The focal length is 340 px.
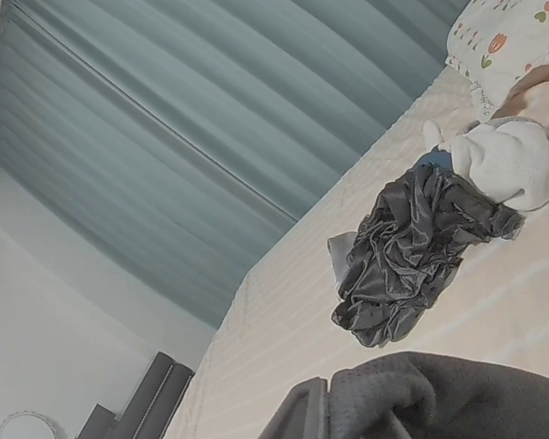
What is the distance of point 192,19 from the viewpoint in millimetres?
1560

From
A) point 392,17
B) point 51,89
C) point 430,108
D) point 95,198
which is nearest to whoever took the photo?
point 430,108

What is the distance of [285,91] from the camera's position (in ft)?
5.370

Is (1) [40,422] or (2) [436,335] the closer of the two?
(2) [436,335]

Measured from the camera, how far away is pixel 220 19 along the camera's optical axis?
151.8cm

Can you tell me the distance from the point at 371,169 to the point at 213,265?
1.778m

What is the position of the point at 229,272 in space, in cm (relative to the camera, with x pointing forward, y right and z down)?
(261.6, -34.9, 40.8)

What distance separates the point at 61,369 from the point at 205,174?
216.8 centimetres

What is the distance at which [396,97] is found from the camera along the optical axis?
147.8cm

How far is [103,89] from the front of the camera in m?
1.980

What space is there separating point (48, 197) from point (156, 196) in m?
1.328

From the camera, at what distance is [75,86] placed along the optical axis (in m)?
2.028

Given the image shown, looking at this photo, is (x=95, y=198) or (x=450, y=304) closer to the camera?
(x=450, y=304)

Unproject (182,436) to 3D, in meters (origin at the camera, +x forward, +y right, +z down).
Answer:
(1.101, -0.348, 0.774)

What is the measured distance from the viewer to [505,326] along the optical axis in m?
0.308

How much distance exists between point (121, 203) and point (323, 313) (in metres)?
2.236

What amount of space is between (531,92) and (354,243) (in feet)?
1.375

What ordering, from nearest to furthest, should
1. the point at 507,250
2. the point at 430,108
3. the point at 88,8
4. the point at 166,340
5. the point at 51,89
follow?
the point at 507,250 < the point at 430,108 < the point at 88,8 < the point at 51,89 < the point at 166,340

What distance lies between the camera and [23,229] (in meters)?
2.744

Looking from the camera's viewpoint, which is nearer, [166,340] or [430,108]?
[430,108]

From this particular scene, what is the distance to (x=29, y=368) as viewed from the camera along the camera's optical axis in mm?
2459

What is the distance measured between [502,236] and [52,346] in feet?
11.089

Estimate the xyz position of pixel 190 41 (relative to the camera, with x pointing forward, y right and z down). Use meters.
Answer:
(1.632, -0.457, -0.915)
